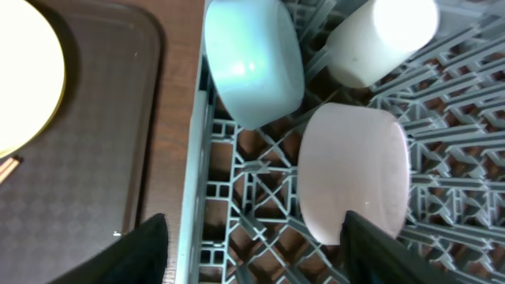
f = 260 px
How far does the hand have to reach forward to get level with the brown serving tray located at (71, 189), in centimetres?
About 14.2 centimeters.
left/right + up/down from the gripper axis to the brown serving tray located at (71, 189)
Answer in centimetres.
It's 18.4 centimeters to the left and 8.2 centimeters down.
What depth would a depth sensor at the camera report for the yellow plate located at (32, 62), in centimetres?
26.2 centimeters.
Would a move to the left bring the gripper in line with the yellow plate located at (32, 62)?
yes
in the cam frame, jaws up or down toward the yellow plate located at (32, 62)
Up, as the camera sees it.
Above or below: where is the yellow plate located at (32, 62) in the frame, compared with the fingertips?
The yellow plate located at (32, 62) appears above the fingertips in the frame.
